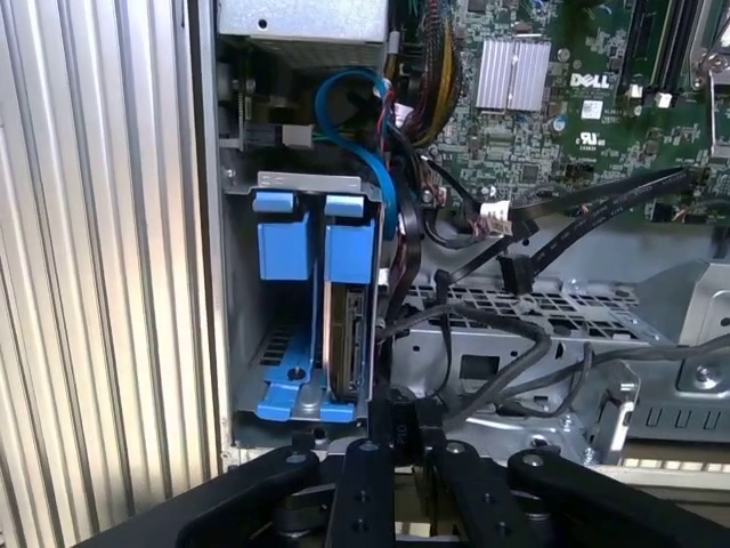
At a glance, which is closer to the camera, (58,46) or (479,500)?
(479,500)

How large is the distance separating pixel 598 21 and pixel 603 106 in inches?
2.10

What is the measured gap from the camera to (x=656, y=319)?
0.29 meters

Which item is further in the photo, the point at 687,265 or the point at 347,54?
the point at 687,265

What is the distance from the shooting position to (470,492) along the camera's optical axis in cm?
8.9

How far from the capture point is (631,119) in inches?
12.10

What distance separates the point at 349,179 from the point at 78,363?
0.34m

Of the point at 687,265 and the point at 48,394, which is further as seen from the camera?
the point at 48,394

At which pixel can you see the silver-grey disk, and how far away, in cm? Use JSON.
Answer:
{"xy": [343, 331], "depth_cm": 21.9}

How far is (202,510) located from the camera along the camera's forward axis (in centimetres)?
8.5

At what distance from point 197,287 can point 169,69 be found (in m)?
0.17

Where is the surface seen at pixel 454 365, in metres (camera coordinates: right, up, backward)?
(0.055, -0.054, -0.281)

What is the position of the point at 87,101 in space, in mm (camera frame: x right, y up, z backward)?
(-205, 131, -329)

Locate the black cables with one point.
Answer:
[402, 257]

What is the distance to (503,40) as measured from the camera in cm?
28.9

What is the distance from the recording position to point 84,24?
314 millimetres

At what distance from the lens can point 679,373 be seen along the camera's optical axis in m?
0.28

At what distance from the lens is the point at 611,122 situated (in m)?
0.31

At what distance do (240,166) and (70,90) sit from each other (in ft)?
0.71
